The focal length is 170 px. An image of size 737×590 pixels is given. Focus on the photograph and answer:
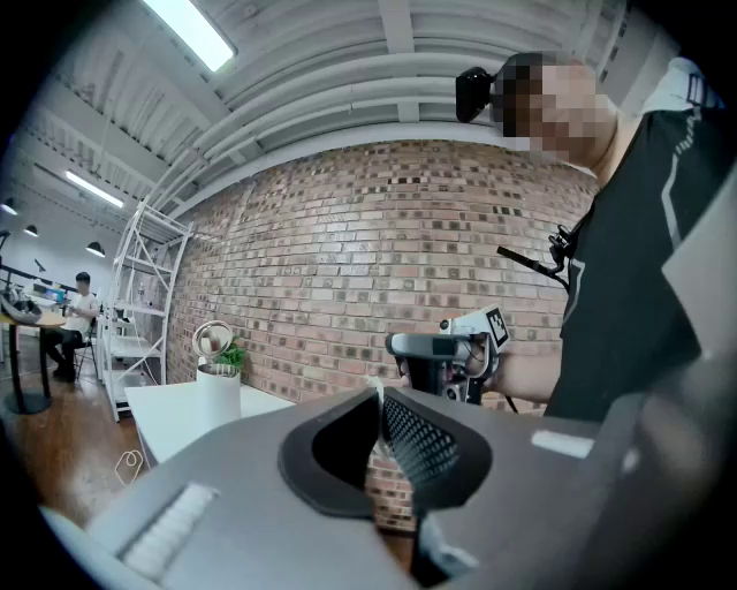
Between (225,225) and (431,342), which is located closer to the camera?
(431,342)

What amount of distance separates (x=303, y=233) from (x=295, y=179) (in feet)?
1.693

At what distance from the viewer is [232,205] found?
115.6 centimetres

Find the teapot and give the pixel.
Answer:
(217,392)

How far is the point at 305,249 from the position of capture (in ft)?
2.862

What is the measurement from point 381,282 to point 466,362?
55.4 cm

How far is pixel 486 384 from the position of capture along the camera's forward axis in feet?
0.808

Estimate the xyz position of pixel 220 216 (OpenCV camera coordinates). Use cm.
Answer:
(-133.7, -70.9, 117.1)

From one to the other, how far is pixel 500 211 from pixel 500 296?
0.444 metres

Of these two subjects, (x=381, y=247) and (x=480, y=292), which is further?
(x=381, y=247)

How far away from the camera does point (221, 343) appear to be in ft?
1.556

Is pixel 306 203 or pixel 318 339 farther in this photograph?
pixel 306 203

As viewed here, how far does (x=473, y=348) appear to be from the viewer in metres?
0.228

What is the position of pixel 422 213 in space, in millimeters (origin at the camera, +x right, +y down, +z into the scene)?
(244, -398, 777)

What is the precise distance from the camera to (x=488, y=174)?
754 mm

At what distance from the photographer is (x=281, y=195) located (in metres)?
1.020

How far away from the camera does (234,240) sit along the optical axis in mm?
1034

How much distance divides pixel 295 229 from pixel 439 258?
0.790m
